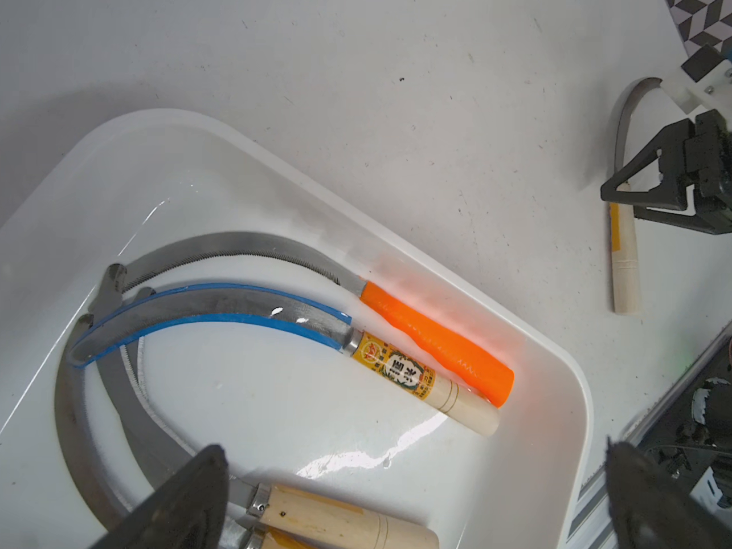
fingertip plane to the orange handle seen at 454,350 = 16.8 cm.
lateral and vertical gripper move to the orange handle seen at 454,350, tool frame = Right by 4.6 cm, then down by 12.3 cm.
